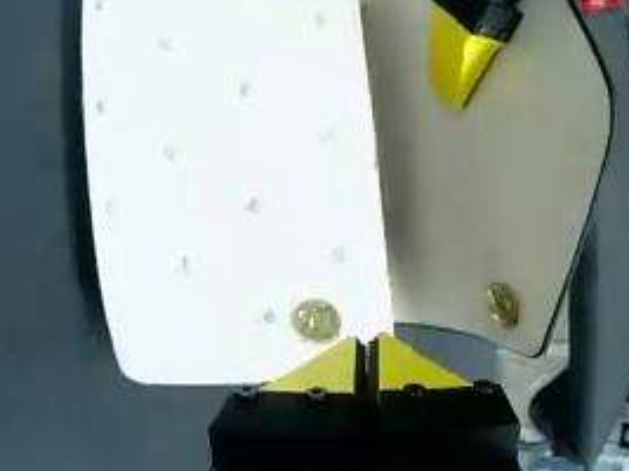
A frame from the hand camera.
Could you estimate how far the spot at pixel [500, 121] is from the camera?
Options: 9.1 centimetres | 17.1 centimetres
17.1 centimetres
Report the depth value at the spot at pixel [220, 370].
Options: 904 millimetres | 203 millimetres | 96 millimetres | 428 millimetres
203 millimetres
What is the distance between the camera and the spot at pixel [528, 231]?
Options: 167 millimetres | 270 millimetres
167 millimetres
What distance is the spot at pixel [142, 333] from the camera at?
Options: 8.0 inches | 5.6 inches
8.0 inches
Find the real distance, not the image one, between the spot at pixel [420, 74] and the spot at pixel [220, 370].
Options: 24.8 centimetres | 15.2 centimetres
15.2 centimetres
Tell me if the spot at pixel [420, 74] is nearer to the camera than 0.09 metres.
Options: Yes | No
No
